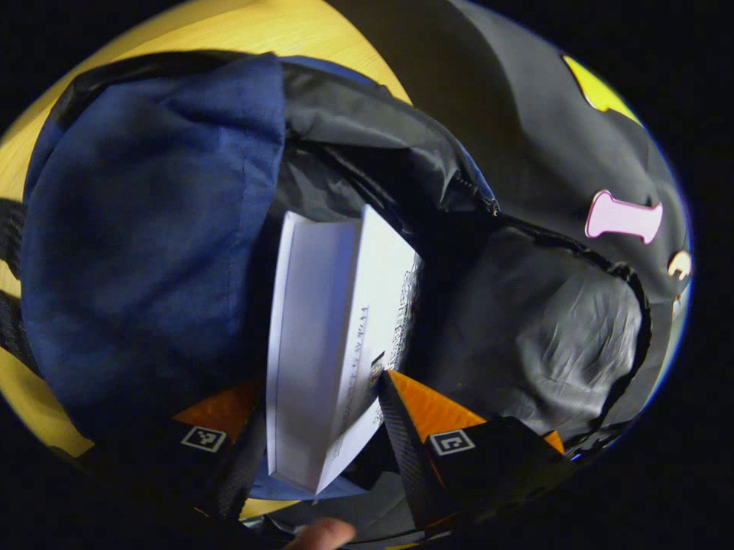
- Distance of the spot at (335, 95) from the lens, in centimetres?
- 8 centimetres
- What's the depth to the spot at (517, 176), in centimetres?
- 37 centimetres
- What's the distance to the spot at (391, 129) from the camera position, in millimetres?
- 100 millimetres
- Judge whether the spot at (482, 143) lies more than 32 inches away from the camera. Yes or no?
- no
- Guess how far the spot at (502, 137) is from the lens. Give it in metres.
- 0.30 metres
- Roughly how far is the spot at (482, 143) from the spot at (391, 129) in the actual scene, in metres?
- 0.36 metres
